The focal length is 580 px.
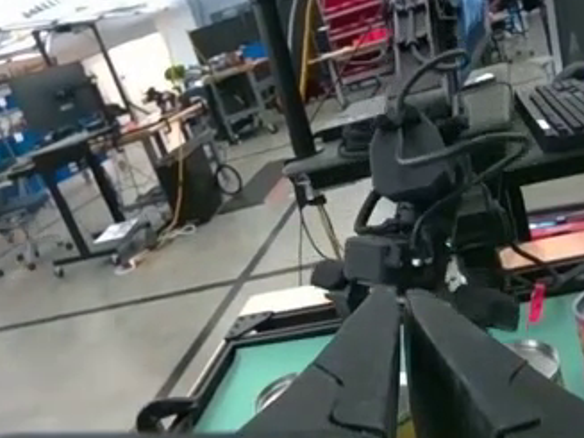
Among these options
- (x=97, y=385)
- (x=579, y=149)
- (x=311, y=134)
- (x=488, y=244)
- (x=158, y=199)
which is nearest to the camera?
(x=488, y=244)

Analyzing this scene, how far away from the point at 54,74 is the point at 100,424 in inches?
110.67

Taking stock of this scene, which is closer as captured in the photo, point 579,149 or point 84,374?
point 579,149

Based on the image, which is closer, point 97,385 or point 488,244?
point 488,244

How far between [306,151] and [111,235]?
3.785m

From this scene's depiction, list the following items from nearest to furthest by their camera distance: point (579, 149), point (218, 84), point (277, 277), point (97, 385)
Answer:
point (579, 149) < point (97, 385) < point (277, 277) < point (218, 84)

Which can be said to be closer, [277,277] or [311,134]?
[311,134]

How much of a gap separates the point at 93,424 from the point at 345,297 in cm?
227.8

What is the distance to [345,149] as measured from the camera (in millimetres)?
1161

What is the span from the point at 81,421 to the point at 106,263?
2111mm

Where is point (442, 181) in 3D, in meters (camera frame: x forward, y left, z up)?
(0.454, -0.121, 0.030)

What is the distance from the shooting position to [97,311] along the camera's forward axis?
12.103ft

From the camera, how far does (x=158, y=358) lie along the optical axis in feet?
9.279

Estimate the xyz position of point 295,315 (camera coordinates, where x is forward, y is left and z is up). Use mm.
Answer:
(857, -7, -142)

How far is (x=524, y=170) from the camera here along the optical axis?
3.326 feet

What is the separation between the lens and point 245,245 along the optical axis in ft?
12.752

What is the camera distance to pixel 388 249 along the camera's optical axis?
459 millimetres

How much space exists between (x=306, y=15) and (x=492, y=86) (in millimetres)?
454

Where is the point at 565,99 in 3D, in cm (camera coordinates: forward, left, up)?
(115.5, -57.2, 25.0)

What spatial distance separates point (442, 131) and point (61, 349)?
3269 mm

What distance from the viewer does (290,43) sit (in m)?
1.168

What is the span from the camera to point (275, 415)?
0.206 ft

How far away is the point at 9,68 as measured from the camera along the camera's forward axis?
5.459m
